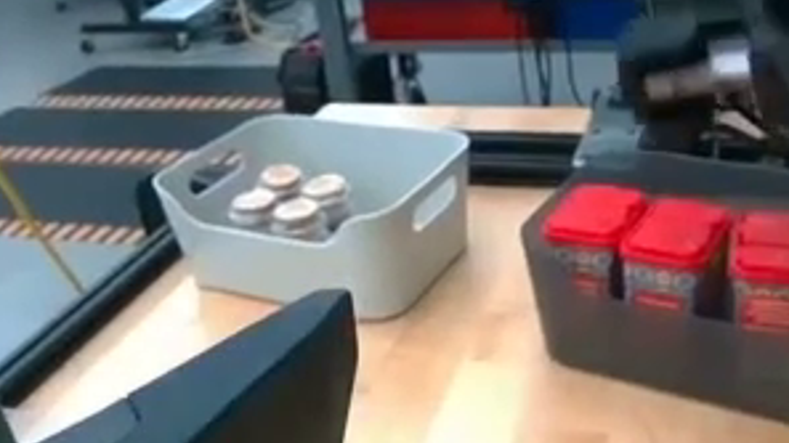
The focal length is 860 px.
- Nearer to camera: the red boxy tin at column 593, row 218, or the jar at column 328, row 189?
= red boxy tin
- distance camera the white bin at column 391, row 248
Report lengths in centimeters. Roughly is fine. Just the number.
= 54
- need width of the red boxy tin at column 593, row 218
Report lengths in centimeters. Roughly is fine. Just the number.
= 5
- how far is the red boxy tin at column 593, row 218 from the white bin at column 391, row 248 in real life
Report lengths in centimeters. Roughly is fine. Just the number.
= 13
